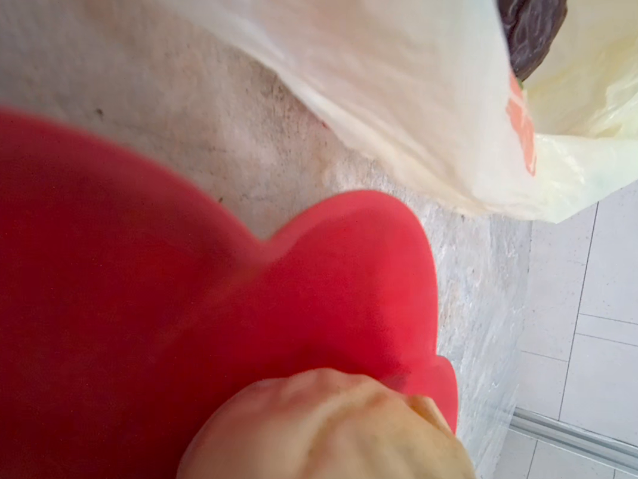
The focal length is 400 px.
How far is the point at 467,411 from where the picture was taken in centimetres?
39.9

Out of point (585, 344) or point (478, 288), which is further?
point (585, 344)

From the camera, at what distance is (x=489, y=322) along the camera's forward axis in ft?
1.384

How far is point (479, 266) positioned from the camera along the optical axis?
35.4 cm

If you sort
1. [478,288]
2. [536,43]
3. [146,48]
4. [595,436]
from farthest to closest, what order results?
[595,436], [478,288], [536,43], [146,48]

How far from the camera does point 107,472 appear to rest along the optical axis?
0.283ft

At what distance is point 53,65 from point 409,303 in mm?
95

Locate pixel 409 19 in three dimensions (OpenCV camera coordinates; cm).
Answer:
(1.1, -2.5, 5.4)

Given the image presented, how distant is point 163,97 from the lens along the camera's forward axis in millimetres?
100

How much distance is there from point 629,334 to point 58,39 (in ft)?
2.338

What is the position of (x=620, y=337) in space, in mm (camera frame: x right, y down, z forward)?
(446, 138, 572)

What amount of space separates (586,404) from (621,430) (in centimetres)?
6.8

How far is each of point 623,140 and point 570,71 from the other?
5.1 cm

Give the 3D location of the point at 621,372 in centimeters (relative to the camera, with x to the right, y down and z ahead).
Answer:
(46.9, 19.5, 59.5)

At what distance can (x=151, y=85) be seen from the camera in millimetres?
98

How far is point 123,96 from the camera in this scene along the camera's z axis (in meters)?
0.093

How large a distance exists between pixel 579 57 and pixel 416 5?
0.757ft

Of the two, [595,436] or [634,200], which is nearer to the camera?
[634,200]

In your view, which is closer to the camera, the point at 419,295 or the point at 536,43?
the point at 419,295

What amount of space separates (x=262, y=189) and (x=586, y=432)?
813 millimetres

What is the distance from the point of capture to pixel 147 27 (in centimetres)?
9.6

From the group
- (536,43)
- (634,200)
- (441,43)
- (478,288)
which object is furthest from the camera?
(634,200)

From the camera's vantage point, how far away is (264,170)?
5.06 inches
